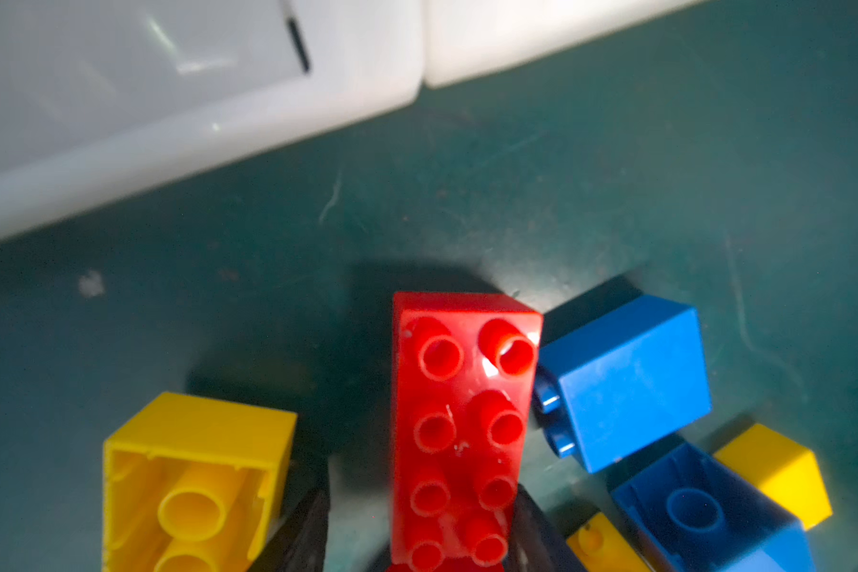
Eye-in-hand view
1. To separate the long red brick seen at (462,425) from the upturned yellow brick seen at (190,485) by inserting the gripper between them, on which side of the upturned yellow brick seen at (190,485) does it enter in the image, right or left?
right
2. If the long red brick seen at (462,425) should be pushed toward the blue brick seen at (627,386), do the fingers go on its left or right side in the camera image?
left
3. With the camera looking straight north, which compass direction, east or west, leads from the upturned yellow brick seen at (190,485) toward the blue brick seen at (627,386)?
east
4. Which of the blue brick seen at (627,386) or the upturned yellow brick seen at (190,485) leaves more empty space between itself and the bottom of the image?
the blue brick
